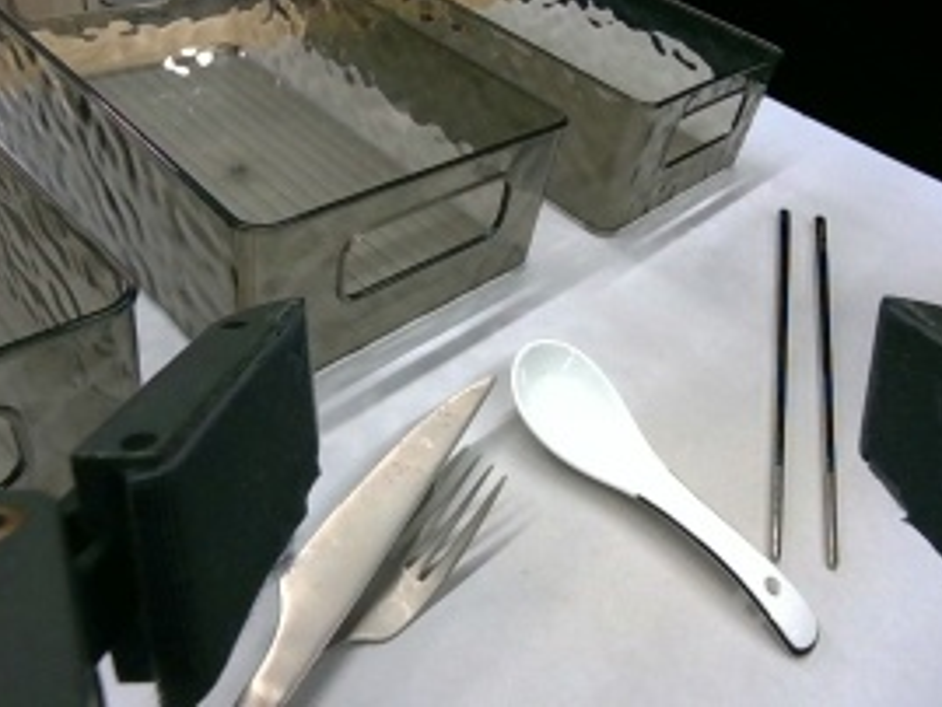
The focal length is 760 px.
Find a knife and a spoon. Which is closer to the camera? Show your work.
Knife: at (334, 568), depth ≈ 20.9 cm
Spoon: at (572, 404), depth ≈ 28.2 cm
Compare the depths: 20.9 < 28.2
Closer: knife
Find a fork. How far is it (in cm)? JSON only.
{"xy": [432, 544], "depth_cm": 23.9}
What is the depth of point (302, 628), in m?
0.199
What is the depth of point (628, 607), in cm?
23.7
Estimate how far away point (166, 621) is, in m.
0.067
